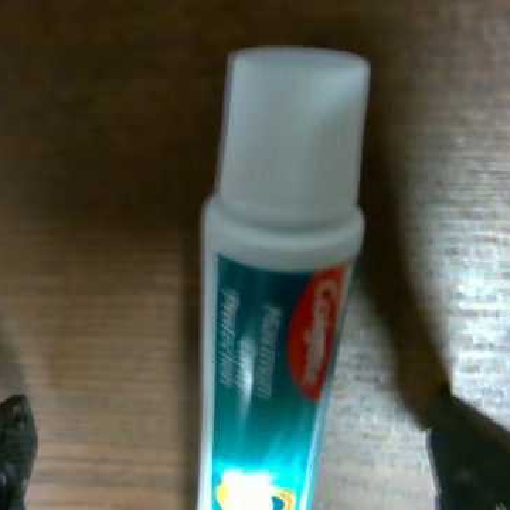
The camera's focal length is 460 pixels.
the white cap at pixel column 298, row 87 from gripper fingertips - 6.9 centimetres.
